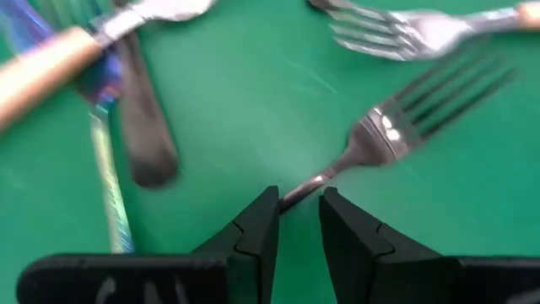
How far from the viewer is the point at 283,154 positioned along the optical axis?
0.106 m

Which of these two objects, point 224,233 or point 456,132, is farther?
point 456,132

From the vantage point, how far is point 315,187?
105 millimetres

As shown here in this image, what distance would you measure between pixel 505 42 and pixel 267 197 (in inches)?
4.80

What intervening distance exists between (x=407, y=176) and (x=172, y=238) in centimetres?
9.3

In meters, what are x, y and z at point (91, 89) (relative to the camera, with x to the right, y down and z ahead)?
(-0.070, -0.025, 0.104)

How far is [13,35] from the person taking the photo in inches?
4.07

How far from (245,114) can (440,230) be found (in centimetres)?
8.8

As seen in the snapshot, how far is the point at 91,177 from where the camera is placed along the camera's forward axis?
4.02 inches

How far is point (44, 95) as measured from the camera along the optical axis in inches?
4.05

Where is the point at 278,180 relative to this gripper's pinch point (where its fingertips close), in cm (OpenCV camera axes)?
(-0.9, -0.8, -0.4)

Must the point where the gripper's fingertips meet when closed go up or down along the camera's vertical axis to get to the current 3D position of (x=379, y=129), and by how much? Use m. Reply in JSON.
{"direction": "up", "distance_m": 0.028}

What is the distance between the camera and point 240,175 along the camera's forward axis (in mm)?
105

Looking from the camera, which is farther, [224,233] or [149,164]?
[149,164]

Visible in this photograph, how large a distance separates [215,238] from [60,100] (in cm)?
8.9

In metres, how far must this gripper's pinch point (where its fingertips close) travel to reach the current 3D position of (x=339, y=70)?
0.055

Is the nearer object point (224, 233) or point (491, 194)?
point (224, 233)

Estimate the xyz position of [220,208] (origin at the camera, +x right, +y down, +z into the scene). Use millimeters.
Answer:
(-20, 21, 103)

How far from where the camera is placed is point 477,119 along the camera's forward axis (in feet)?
0.367

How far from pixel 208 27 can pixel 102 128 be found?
0.058 meters

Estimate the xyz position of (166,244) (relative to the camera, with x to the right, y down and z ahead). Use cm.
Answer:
(-3.9, 3.4, 10.0)

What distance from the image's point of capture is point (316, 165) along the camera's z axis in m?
0.106

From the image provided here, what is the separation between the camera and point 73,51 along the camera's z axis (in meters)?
0.099

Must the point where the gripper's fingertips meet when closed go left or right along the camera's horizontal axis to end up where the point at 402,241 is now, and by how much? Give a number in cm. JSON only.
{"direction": "right", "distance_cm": 2.0}

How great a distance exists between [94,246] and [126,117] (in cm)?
4.8
